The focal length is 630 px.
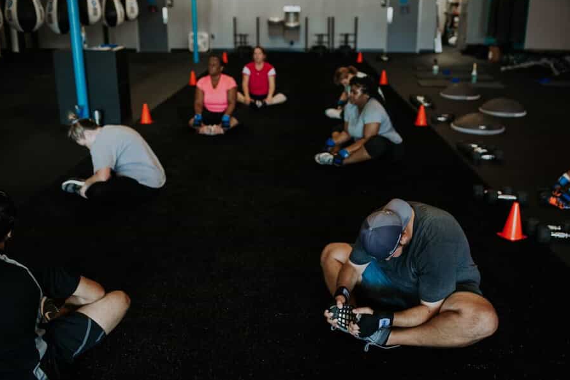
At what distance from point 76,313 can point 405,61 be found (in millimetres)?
13988

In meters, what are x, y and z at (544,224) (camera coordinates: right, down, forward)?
(1.78, 0.24, 4.28)

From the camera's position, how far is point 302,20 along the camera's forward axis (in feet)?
58.1

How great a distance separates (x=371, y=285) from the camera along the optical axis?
2.85 metres

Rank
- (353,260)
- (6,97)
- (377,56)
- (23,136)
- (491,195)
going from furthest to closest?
(377,56)
(6,97)
(23,136)
(491,195)
(353,260)

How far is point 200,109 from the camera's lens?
23.3 feet

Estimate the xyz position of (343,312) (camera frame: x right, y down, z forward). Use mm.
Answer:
(249, 519, 2645)

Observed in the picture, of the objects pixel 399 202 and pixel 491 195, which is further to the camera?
pixel 491 195

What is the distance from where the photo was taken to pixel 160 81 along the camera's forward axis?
11.4 metres

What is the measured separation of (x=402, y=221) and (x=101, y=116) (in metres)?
5.67

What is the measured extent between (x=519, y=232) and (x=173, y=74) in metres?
9.49

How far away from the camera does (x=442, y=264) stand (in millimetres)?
2470

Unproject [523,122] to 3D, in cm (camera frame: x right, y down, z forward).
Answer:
(302, -85, 792)

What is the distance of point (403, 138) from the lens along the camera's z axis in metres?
7.07

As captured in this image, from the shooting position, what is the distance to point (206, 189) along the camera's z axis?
5.10 metres

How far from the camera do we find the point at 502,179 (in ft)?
17.8

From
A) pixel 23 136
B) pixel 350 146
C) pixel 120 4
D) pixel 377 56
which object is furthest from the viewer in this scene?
pixel 377 56

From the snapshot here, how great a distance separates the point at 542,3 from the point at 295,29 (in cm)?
716

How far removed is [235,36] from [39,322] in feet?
52.0

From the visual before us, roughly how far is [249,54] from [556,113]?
9.74 meters

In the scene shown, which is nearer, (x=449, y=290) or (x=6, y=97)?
(x=449, y=290)

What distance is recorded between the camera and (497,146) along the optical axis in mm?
6612

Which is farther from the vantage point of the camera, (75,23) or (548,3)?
(548,3)
